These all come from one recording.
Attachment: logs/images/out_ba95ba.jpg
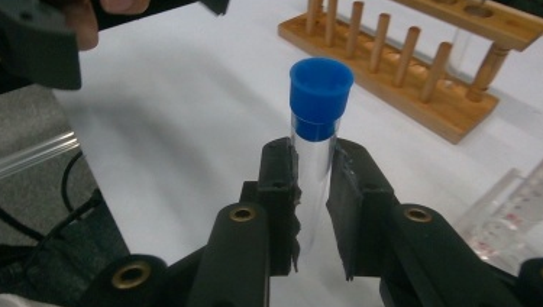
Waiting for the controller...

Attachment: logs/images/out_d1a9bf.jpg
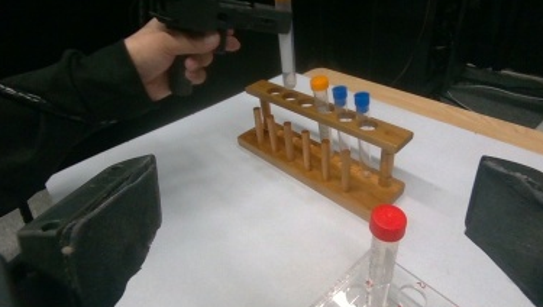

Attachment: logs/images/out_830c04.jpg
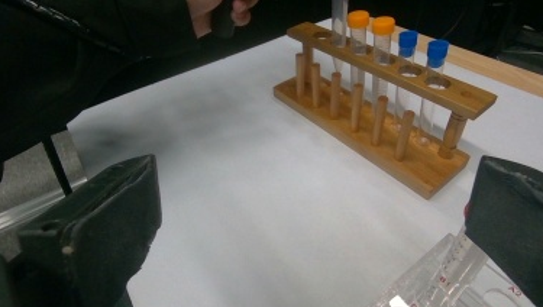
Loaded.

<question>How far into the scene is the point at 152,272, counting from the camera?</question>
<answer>Approximately 26cm</answer>
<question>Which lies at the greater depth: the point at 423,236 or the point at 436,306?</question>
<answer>The point at 423,236</answer>
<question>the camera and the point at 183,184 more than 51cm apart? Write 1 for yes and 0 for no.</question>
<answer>0</answer>
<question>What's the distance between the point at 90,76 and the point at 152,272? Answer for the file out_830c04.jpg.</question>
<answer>Approximately 18cm</answer>
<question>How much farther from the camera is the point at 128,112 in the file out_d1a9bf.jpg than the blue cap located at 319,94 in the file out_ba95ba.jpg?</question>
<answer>27cm</answer>
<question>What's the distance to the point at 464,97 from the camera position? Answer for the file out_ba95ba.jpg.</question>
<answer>Approximately 28cm</answer>
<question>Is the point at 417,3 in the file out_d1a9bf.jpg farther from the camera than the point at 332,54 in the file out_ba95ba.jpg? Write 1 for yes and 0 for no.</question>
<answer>1</answer>
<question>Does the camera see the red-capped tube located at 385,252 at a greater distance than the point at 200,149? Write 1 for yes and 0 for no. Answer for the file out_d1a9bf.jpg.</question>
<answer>0</answer>
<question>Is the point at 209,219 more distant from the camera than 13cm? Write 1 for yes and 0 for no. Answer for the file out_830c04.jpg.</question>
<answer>1</answer>
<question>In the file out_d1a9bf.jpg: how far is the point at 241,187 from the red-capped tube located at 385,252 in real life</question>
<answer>Approximately 25cm</answer>
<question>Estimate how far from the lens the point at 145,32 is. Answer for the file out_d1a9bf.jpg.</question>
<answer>Approximately 32cm</answer>
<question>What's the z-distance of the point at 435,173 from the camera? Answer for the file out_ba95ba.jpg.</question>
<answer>Approximately 25cm</answer>
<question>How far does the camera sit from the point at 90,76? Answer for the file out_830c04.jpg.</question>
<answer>Approximately 28cm</answer>
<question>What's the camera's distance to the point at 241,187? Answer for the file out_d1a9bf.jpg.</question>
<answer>Approximately 41cm</answer>
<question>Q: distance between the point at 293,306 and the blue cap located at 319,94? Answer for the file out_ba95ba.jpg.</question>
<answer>Approximately 16cm</answer>
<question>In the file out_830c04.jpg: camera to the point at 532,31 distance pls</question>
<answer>Approximately 176cm</answer>
